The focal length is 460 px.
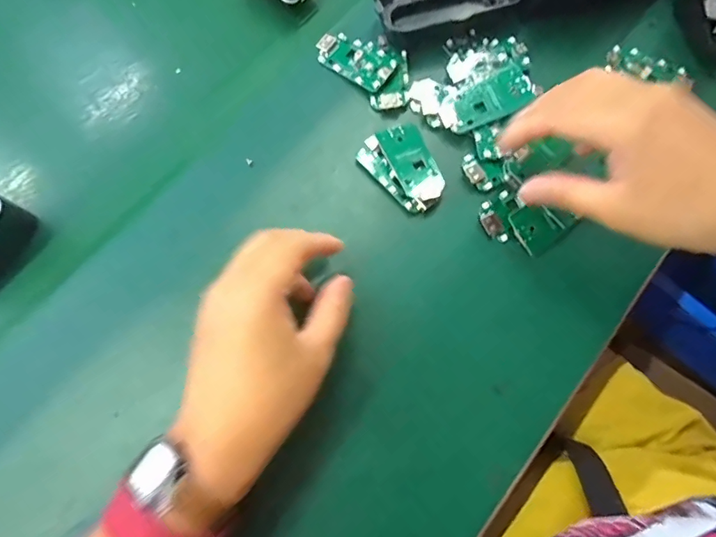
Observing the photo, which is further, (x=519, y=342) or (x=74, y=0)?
(x=74, y=0)

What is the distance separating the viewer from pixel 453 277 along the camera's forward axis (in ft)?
1.186

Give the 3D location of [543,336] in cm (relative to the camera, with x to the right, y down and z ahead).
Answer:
(13.7, 5.1, 33.9)

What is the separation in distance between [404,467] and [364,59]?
30.6cm

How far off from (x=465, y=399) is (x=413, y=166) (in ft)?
0.594

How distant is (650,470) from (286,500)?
0.859ft

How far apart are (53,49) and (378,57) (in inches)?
22.10

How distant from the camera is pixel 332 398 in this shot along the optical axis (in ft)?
1.163

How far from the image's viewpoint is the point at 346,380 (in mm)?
365

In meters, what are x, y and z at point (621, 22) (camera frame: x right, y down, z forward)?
(0.210, -0.196, 0.363)

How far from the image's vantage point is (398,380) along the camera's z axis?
14.34 inches

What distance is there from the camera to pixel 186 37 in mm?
689

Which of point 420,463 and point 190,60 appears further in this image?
point 190,60

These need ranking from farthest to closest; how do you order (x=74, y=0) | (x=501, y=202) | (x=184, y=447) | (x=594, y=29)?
(x=74, y=0) > (x=594, y=29) > (x=501, y=202) > (x=184, y=447)

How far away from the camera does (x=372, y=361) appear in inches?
14.51

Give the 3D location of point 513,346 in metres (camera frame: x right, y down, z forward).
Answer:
(0.118, 0.059, 0.348)

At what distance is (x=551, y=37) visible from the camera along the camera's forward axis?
0.365 meters

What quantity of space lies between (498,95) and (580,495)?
0.285 metres

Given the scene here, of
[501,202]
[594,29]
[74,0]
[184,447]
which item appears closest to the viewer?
[184,447]

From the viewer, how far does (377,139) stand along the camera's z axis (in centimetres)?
32.4

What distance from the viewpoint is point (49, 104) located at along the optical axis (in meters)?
0.691

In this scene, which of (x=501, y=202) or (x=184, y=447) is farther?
(x=501, y=202)

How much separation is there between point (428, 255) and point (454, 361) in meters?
0.086
